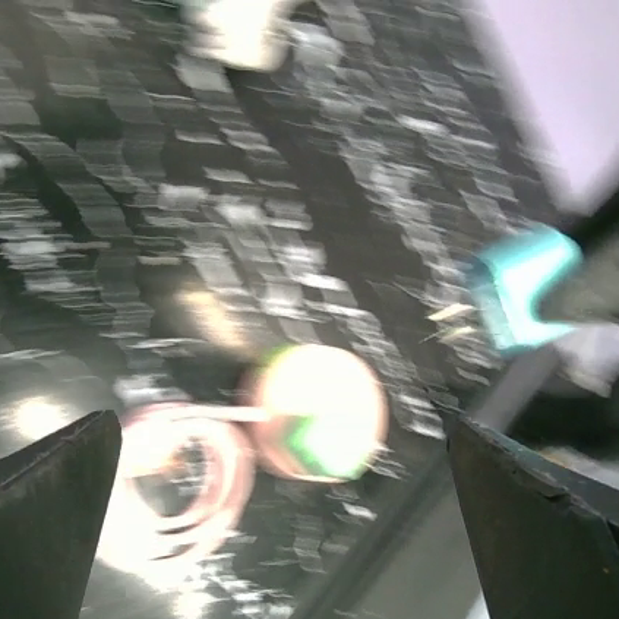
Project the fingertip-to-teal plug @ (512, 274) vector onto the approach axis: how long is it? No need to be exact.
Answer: 4 inches
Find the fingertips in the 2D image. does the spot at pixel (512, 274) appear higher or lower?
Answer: higher
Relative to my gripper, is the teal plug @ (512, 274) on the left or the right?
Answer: right
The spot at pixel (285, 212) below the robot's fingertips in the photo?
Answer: no
